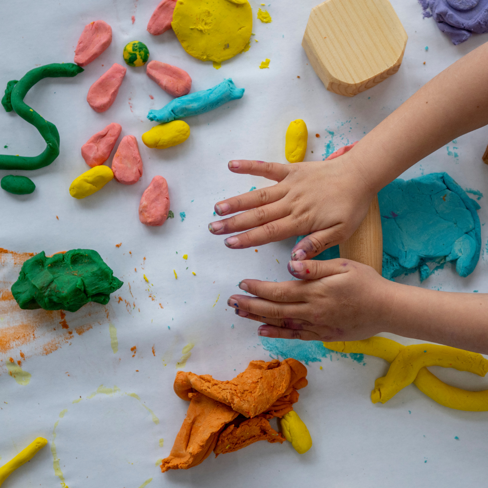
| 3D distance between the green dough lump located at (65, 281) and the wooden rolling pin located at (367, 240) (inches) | 9 |
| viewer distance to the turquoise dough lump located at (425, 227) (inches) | 19 |
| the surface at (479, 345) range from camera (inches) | 17 |
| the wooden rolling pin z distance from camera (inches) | 17 |
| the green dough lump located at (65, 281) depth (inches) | 18 |
